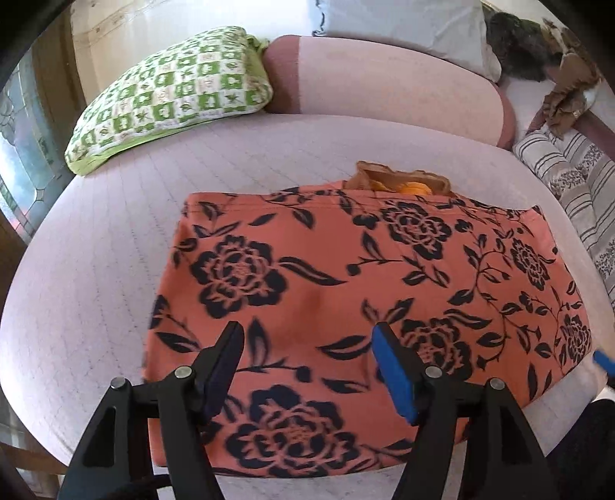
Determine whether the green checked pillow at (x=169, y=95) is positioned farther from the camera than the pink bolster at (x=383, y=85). No
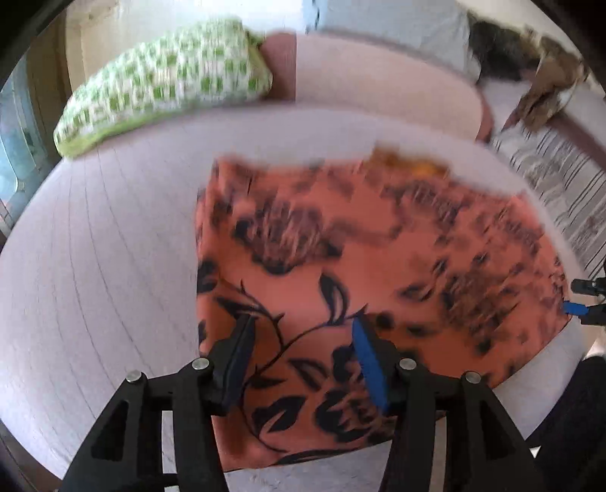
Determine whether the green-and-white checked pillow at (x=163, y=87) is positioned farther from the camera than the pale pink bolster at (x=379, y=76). No
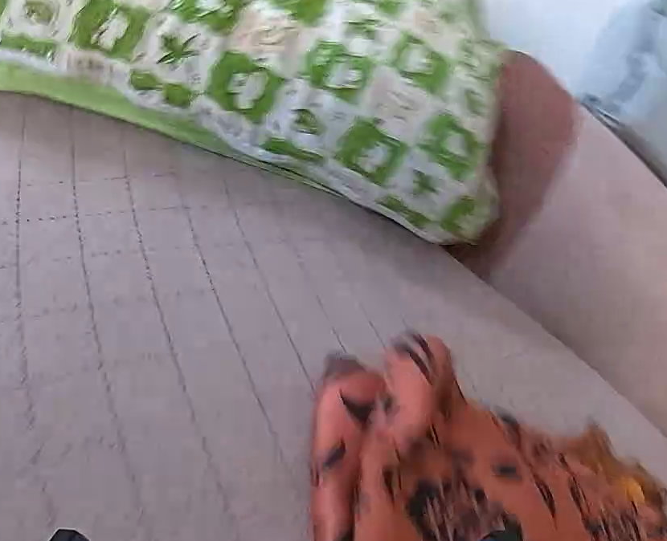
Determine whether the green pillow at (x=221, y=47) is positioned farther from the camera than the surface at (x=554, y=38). No
